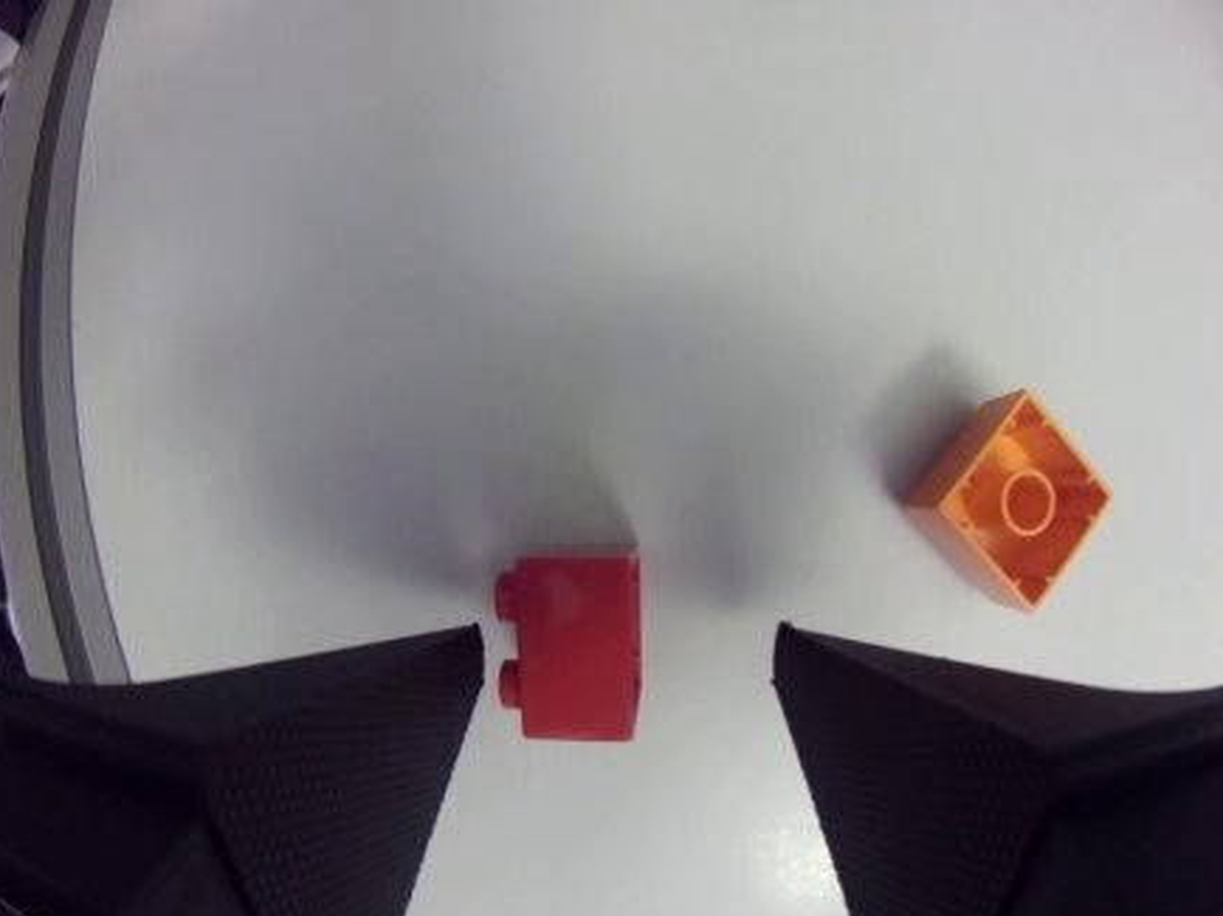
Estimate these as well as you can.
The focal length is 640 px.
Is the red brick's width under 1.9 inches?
Yes
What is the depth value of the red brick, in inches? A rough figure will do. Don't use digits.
Four inches
